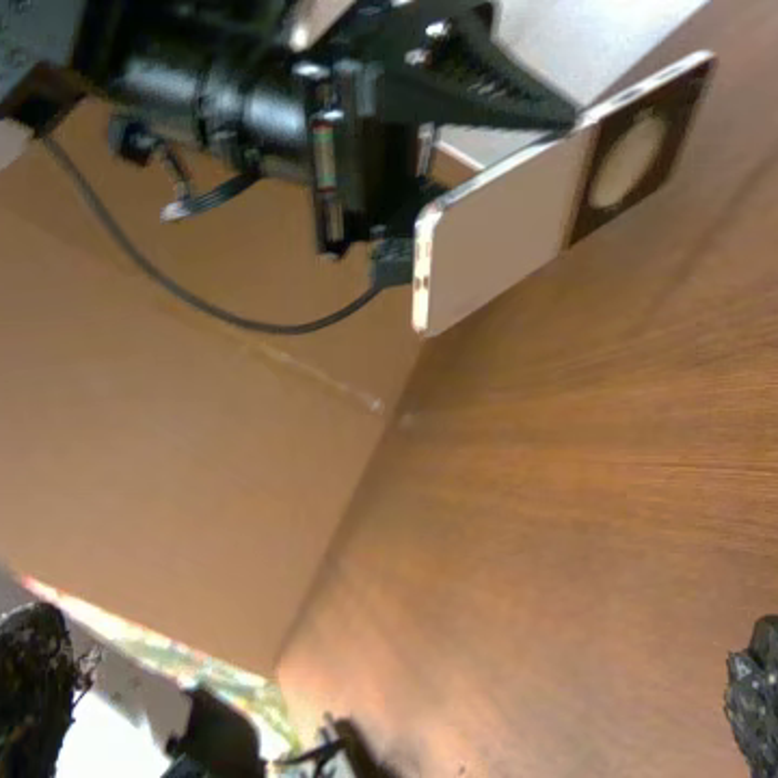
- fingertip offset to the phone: right 2.5 inches, up 1.1 inches and forward 9.0 inches
